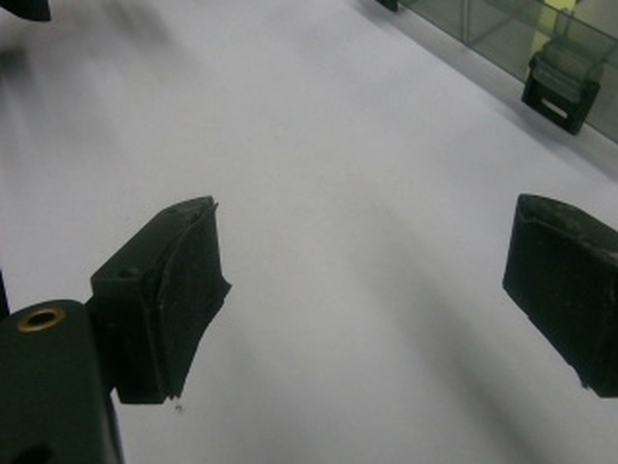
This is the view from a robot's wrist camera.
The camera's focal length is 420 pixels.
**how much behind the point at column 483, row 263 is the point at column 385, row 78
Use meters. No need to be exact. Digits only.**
0.06

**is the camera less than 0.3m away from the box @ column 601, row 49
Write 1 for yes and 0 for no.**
1

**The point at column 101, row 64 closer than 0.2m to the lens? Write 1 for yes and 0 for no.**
0

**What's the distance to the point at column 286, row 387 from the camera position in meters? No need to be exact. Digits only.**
0.15

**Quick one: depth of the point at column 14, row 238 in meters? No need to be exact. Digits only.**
0.23

